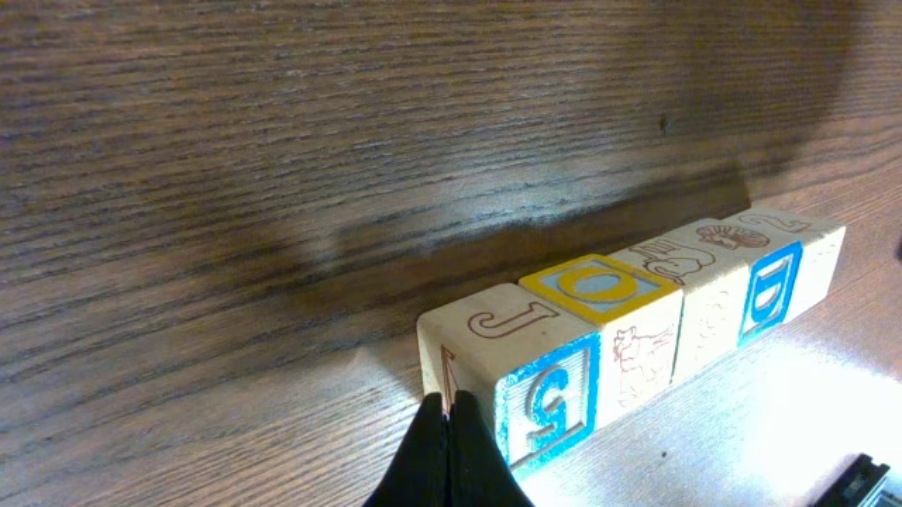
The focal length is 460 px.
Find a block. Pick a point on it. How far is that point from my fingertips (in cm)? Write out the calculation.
Where the fingertips would meet: pixel (447, 416), depth ~ 9.5 cm
Block: pixel (625, 300), depth ~ 10.8 cm
Ahead = object depth - fingertip depth = 10.8 - 9.5 = 1.3 cm
Right of the fingertips ~ 4.2 cm
Down from the fingertips ~ -2.3 cm
Straight-line distance = sqrt(ahead**2 + right**2 + down**2) = sqrt(1.3**2 + 4.2**2 + (-2.3)**2) = 5.0 cm
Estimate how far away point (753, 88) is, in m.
0.158
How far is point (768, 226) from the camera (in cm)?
15.2
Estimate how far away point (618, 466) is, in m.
0.186
